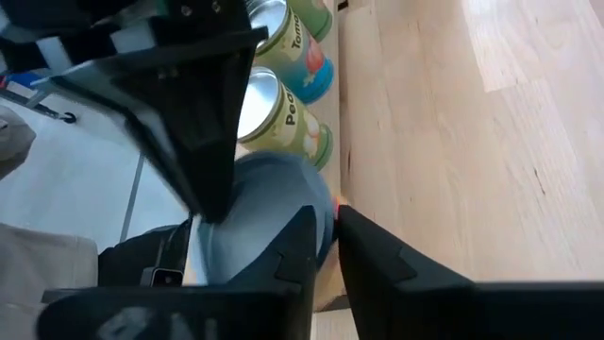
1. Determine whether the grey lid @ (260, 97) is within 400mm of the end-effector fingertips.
Yes
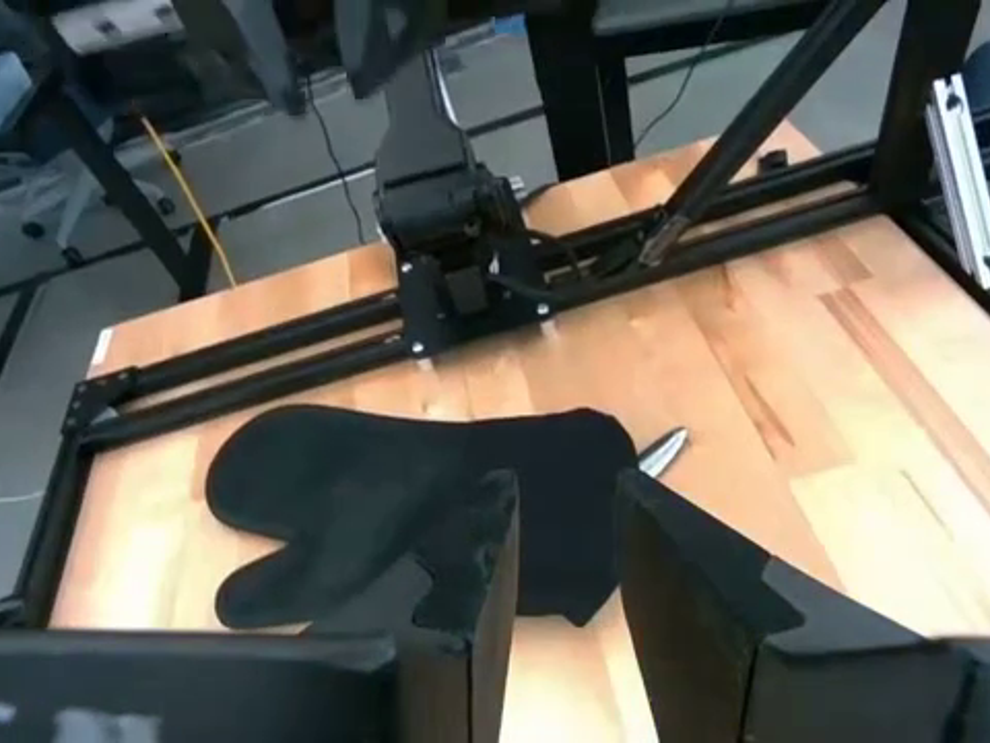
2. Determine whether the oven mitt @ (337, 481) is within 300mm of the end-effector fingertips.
No
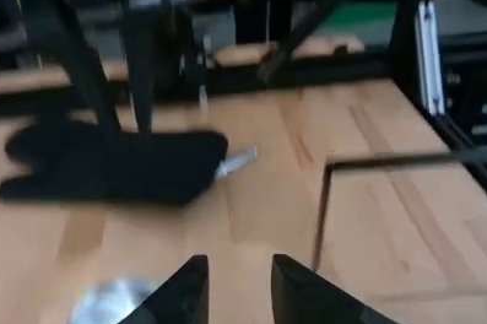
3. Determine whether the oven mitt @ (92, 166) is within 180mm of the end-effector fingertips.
No
